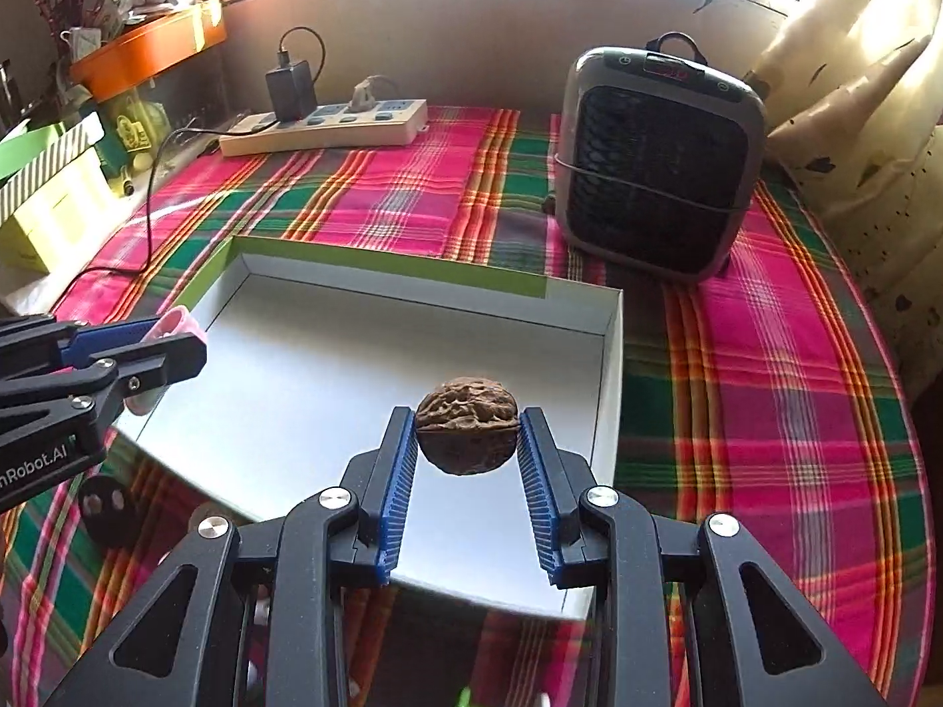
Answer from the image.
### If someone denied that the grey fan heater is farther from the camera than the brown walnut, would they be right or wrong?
wrong

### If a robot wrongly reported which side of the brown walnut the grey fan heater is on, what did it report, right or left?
left

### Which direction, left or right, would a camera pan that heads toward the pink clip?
left

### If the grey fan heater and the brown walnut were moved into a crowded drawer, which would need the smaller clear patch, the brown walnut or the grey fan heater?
the brown walnut

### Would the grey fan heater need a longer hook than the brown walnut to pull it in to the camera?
yes

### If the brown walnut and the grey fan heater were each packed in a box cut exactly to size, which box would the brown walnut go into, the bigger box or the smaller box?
the smaller box

